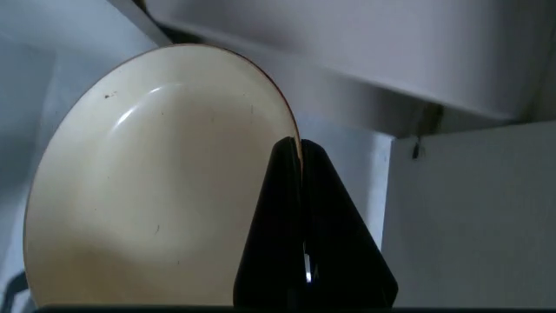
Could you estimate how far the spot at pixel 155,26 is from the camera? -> 30.1cm.
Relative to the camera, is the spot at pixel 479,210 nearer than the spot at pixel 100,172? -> No.
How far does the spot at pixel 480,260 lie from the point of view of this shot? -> 31.1cm.
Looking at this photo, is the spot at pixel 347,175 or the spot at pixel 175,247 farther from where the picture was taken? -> The spot at pixel 347,175.
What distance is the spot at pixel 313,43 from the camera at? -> 31.0cm.
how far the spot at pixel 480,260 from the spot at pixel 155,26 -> 43.4cm.
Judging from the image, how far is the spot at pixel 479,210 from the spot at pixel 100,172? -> 38.1cm.
